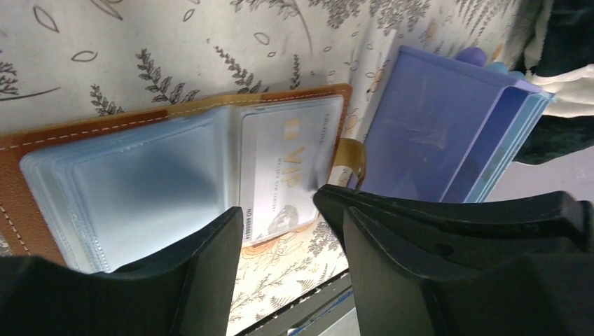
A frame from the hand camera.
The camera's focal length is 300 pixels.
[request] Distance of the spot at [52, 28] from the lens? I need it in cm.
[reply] 8.4 centimetres
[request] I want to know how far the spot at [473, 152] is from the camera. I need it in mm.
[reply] 230 millimetres
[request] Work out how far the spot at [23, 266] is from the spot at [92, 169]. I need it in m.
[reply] 0.074 metres
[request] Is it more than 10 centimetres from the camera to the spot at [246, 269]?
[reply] yep
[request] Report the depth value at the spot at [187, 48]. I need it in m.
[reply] 0.112 metres
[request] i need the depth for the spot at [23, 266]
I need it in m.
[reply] 0.034 metres
